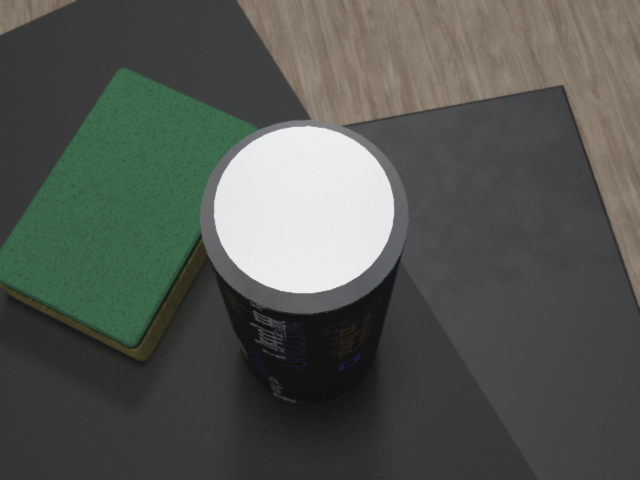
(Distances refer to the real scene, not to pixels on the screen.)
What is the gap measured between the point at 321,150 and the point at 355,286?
0.04m

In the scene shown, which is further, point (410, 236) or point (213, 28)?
point (213, 28)

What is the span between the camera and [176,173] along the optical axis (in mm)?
346

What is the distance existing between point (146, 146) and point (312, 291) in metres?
0.16

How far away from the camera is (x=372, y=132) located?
0.38 meters

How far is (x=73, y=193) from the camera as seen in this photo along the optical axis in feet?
1.12

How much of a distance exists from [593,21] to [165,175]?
42.69 inches

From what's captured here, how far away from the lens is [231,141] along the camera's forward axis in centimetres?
35.1

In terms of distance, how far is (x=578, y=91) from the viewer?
1249mm

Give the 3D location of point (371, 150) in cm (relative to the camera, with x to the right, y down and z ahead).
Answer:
(1.3, -2.3, 23.2)

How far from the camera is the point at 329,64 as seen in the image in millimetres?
1264

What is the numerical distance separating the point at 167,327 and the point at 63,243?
2.02 inches

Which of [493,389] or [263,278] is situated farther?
[493,389]

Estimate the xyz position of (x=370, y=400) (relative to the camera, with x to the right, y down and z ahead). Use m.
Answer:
(0.019, 0.061, 0.342)

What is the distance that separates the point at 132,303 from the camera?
328mm

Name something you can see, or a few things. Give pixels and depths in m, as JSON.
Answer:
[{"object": "can", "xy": [305, 253], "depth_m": 0.221}]

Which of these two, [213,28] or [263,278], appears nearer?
[263,278]

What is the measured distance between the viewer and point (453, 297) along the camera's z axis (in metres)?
0.36
